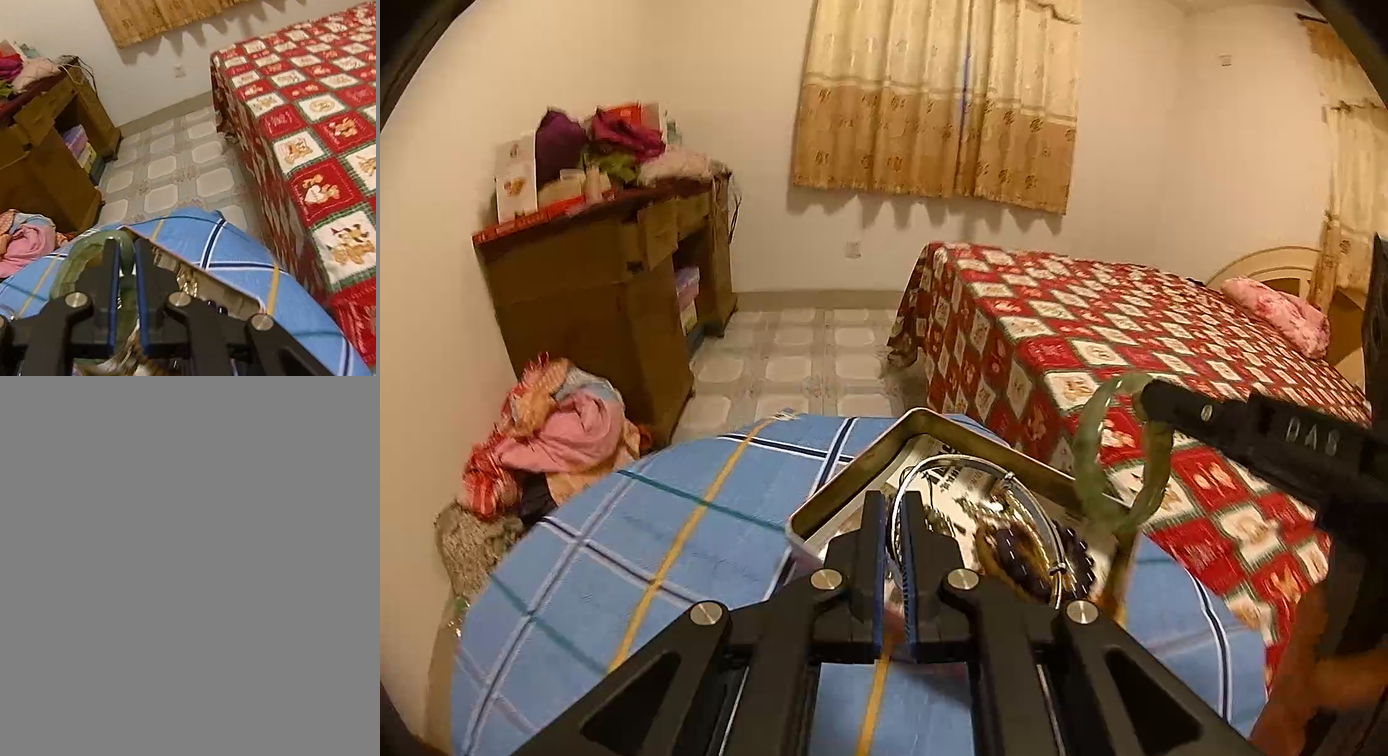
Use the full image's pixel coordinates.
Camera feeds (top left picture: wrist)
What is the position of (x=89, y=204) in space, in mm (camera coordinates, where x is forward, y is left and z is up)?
(1396, 531, -94)

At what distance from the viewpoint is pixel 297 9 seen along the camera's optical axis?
5.386ft

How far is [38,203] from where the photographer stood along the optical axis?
44.57 inches

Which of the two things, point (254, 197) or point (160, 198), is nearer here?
point (254, 197)

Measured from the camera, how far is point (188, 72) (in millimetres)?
1951

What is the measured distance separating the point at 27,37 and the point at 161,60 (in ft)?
3.563

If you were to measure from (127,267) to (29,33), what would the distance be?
2231 mm

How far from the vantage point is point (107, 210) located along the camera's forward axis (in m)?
1.510

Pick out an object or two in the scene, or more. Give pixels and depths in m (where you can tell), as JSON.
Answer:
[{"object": "blurred tin", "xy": [222, 286], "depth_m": 0.242}, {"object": "green bangle", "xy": [78, 257]}]

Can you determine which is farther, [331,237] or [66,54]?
[66,54]

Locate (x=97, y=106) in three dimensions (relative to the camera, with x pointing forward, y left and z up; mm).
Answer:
(1886, 666, 621)

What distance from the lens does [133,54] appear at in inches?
71.84

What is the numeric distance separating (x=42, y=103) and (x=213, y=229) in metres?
1.162

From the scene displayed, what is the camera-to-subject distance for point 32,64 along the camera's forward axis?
125.0cm

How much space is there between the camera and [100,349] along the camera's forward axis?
0.210 feet

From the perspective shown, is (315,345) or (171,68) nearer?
(315,345)

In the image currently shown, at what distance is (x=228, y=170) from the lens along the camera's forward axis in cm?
142.7

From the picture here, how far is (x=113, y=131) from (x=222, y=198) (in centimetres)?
119.6
